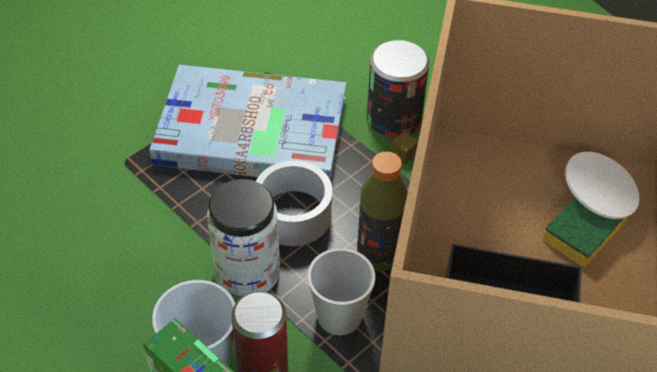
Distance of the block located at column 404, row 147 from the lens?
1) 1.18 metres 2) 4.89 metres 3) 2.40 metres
1
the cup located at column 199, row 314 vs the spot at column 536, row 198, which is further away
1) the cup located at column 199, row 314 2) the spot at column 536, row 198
2
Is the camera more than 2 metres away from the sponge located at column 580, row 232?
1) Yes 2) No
2
